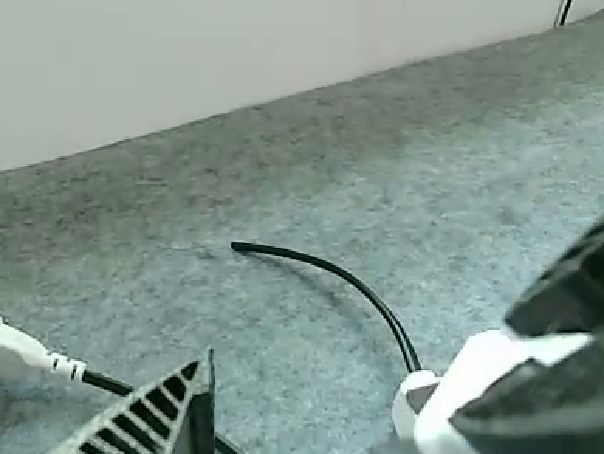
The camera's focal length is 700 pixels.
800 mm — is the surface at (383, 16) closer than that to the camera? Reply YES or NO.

YES

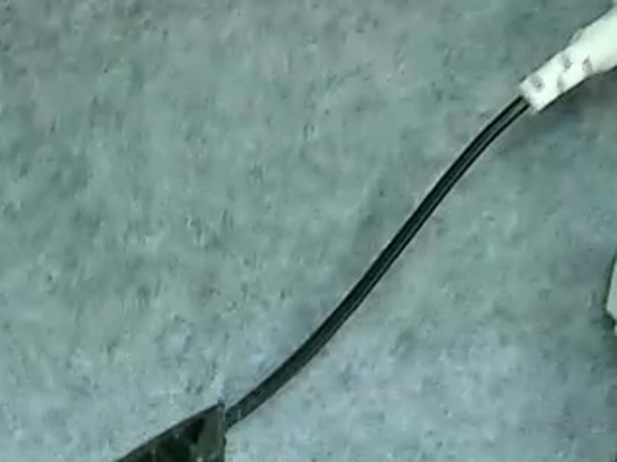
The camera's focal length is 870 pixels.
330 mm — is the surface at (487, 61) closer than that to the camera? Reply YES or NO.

YES

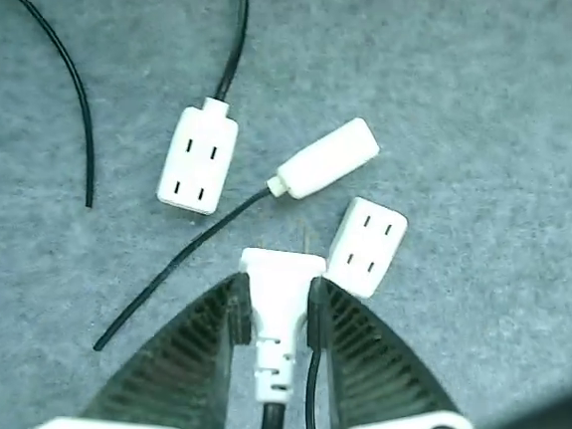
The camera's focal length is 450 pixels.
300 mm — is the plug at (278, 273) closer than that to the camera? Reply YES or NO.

YES

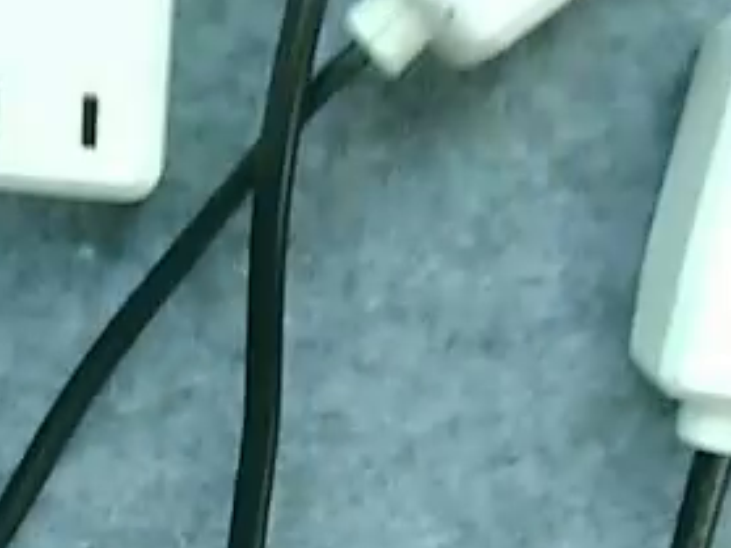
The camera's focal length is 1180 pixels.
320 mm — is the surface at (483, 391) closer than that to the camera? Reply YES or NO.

YES

